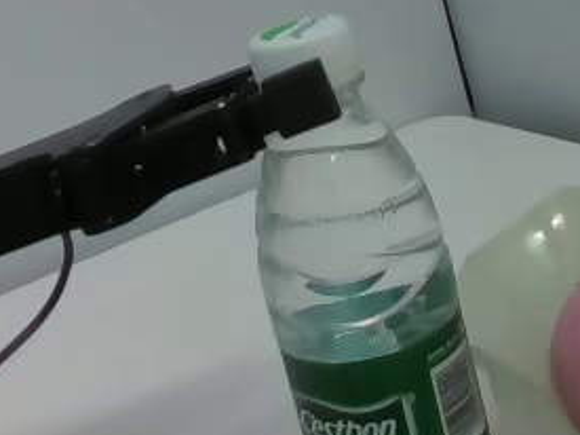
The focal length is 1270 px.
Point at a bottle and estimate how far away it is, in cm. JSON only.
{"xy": [355, 265], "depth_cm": 38.7}
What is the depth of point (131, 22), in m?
0.810
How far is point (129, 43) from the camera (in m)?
0.811
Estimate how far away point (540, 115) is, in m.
0.848
